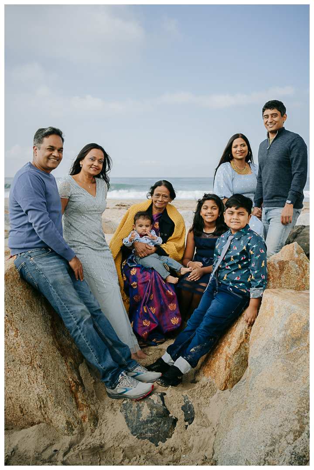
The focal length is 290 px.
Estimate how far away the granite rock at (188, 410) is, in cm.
218.4
